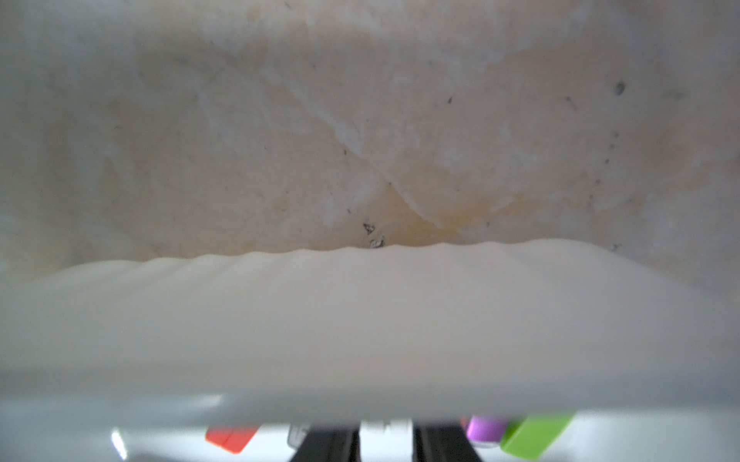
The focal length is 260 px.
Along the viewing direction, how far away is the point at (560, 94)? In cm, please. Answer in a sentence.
From the lens, the point at (560, 94) is about 8.1 cm away.
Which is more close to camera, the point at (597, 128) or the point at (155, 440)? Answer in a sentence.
Comparing the point at (597, 128) and the point at (155, 440), the smaller distance from the camera belongs to the point at (597, 128).
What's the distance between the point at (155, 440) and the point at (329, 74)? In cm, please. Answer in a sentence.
Going straight from the point at (155, 440) to the point at (329, 74) covers 17.0 cm.
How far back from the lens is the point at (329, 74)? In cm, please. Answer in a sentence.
The distance between the lens and the point at (329, 74) is 7.8 cm.
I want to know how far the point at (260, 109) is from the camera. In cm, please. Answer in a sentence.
The distance between the lens and the point at (260, 109) is 8.1 cm.
